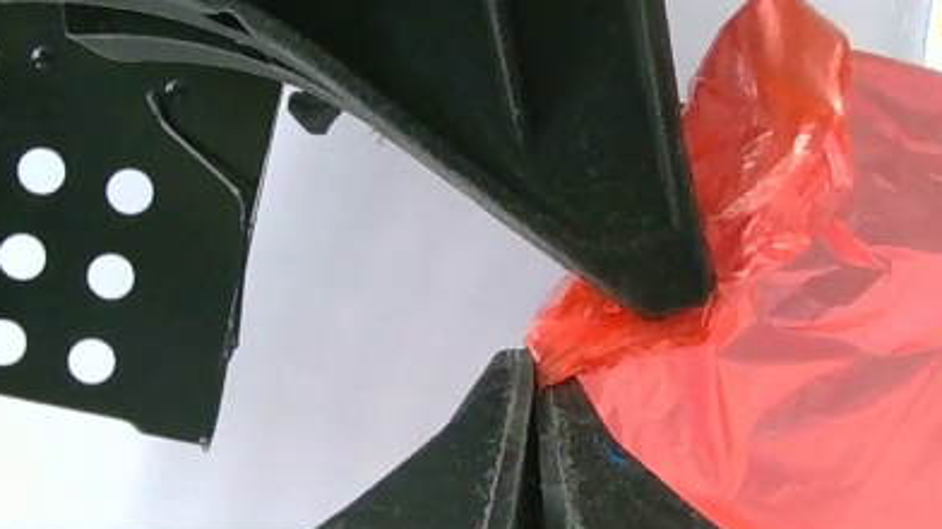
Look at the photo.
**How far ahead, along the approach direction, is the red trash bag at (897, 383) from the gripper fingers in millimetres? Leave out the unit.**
11

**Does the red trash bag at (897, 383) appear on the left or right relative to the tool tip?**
right

